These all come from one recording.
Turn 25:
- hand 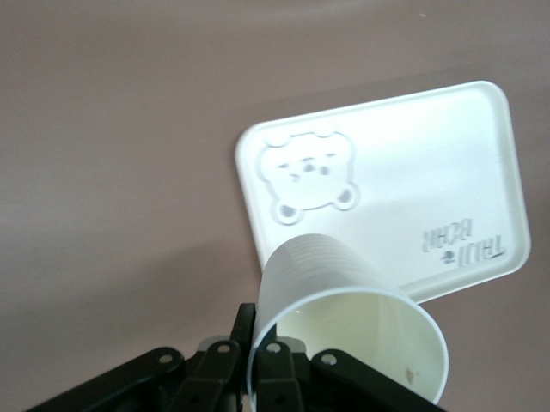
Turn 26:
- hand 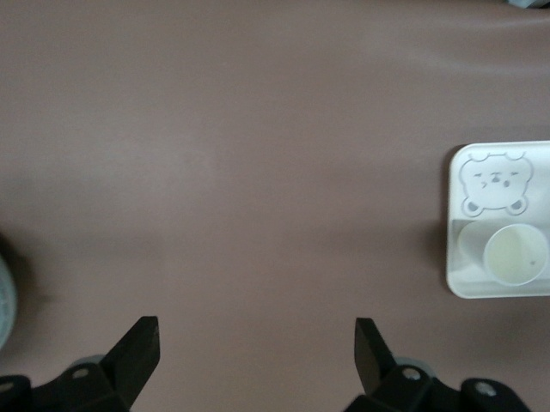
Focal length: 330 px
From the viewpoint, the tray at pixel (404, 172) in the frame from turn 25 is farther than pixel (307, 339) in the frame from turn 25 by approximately 6.5 inches.
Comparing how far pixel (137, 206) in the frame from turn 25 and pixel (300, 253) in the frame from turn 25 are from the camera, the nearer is pixel (300, 253) in the frame from turn 25.
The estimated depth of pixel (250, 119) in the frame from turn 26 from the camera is 18.1 inches.
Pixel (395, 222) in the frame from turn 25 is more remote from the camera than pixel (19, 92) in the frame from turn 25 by 2.8 inches.
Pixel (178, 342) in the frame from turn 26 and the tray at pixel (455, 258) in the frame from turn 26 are 16.8 inches apart.
